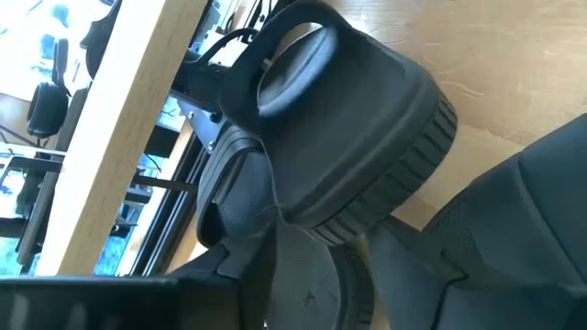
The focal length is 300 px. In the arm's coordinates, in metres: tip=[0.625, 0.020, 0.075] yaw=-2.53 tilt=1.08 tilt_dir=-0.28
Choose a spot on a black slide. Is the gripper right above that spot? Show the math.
Black slide: at (353, 159)
Going straight down, the gripper lands at: (419, 240)
Gap right in the picture ≈ 0.026 m (measured parallel to the ground, though from here the point appears left of the landing spot)
Gap up in the picture ≈ 0.011 m
Picture right, in the arm's axes = (cos(yaw), sin(yaw)) = (cos(-2.53), sin(-2.53)) = (-0.819, -0.574)
Picture up, in the arm's axes = (-sin(yaw), cos(yaw)) = (0.574, -0.819)
Move = gap right · picture right + gap up · picture up = 0.026 · (-0.819, -0.574) + 0.011 · (0.574, -0.819) = (-0.015, -0.024) m
New position = tip + move = (0.625, 0.020) + (-0.015, -0.024) = (0.610, -0.004) m
Distance to move = √((-0.015)² + (-0.024)²) = 0.028 m
Lined up (within 0.02 m)? 0.028 ≥ 0.02, so no
